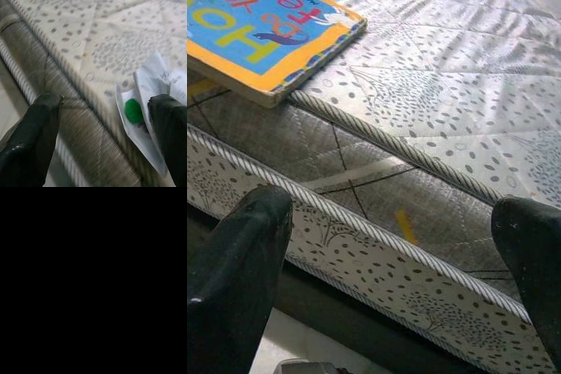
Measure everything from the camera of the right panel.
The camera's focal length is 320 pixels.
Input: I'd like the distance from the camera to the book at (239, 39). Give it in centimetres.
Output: I'd estimate 24.3 cm.
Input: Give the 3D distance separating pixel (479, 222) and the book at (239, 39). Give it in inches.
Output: roughly 9.1 in
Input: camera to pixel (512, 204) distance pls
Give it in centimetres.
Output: It's about 9.2 cm away.
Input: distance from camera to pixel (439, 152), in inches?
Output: Depth: 9.6 in.
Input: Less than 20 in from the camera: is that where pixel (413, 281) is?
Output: yes
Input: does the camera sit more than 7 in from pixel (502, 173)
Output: yes
